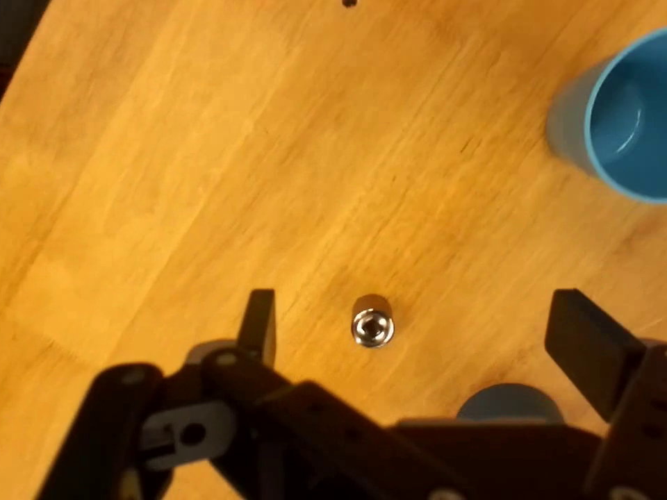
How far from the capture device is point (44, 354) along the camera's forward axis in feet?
1.213

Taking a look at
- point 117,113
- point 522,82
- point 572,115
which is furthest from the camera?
point 117,113

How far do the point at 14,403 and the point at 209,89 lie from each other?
0.280 metres

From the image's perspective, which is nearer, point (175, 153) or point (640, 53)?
point (640, 53)

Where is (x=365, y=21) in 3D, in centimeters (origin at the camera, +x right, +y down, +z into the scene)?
(1.8, -13.4, 30.1)

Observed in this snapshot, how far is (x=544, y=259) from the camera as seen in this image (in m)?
0.326

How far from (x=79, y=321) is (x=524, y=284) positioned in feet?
1.007

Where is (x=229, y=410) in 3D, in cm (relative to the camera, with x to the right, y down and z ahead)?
(-2.2, 3.4, 10.7)

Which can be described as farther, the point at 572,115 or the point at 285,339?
the point at 285,339

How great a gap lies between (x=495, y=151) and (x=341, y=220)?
10.3 centimetres

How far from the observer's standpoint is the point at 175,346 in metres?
0.360

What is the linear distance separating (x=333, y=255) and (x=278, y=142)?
81 millimetres

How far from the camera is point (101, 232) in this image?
0.344 meters

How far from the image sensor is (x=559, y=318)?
0.155 meters

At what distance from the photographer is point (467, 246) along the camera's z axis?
328 mm

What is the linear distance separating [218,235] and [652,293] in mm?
281

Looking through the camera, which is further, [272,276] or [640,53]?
[272,276]

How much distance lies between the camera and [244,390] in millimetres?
103

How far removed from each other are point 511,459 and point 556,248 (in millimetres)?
263

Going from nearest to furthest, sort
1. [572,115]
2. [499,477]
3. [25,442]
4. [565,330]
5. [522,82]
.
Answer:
[499,477] < [565,330] < [572,115] < [522,82] < [25,442]

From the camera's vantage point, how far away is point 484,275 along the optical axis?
1.087 ft

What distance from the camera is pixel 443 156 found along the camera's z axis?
1.037ft

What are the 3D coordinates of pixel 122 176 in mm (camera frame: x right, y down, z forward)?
(-139, -49, 333)
